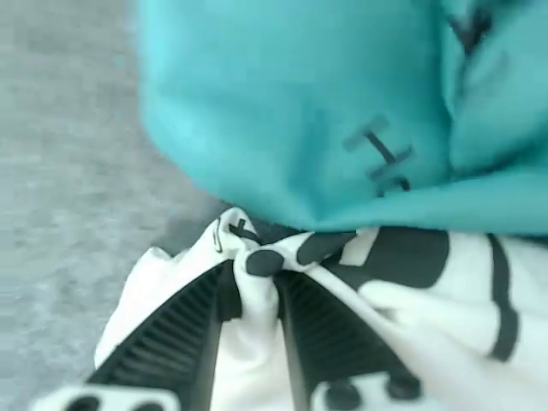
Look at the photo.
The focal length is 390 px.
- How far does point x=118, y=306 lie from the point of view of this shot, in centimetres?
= 16.5
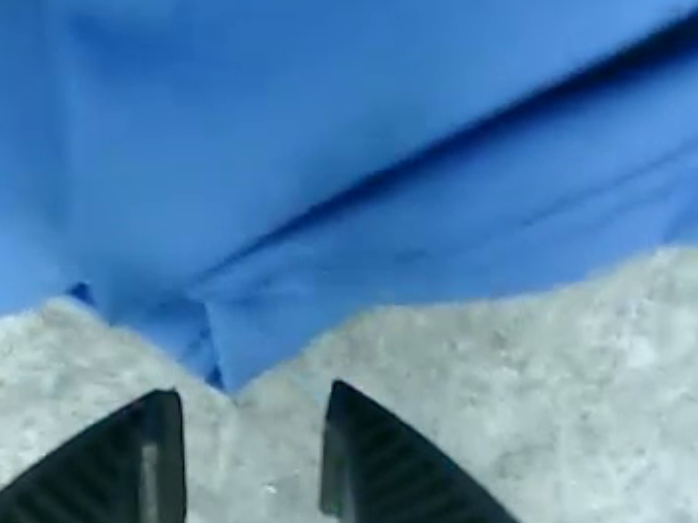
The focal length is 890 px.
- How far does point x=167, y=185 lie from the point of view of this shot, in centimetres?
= 12.0
